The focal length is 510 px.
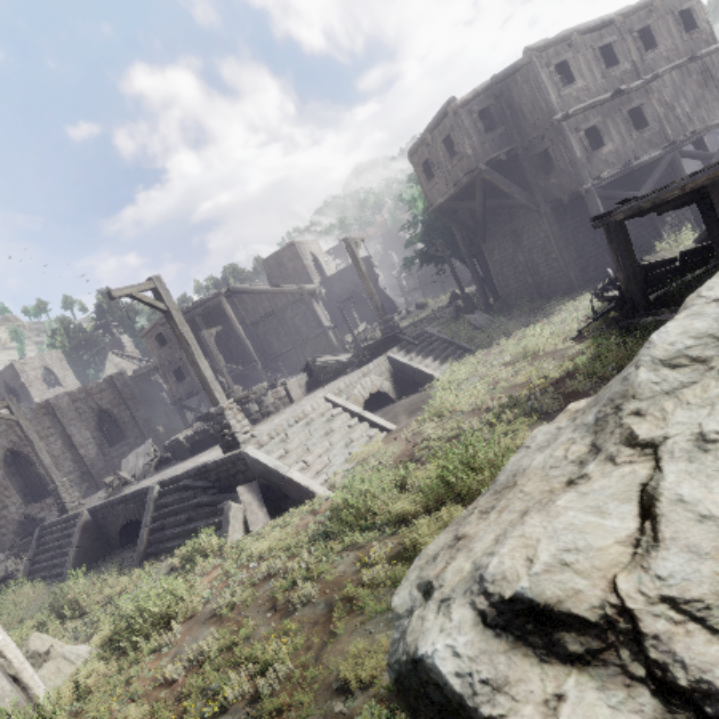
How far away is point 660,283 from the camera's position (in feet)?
42.8

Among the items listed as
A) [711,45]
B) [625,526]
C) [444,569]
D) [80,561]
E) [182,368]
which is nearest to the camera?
[625,526]

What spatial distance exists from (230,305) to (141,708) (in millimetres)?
34277

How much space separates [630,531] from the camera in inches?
81.2

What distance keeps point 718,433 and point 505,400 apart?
9356mm

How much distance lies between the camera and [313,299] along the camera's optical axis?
39465 millimetres

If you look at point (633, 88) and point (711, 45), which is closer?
point (633, 88)

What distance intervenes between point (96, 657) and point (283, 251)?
4605cm

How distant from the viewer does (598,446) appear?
282cm

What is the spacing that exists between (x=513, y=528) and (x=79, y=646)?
9.21 metres

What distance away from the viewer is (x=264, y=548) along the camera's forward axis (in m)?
9.20

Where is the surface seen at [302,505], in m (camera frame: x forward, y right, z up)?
(11.01, -1.27, -3.27)

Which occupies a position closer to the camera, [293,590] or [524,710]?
[524,710]

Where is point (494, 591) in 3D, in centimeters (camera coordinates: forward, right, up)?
(195, 53, -92)

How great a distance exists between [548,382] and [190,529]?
9009mm

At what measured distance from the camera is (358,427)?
14.0 metres

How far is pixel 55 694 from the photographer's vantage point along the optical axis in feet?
23.2

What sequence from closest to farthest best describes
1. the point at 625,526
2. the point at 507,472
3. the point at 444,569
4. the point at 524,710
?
the point at 524,710, the point at 625,526, the point at 444,569, the point at 507,472

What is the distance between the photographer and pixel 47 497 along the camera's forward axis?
105 feet

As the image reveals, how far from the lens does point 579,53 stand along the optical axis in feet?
71.6

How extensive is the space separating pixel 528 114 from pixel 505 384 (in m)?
14.4

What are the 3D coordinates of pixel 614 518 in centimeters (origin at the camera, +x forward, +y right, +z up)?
(215, 107, -68)

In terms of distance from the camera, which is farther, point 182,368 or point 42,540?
point 182,368
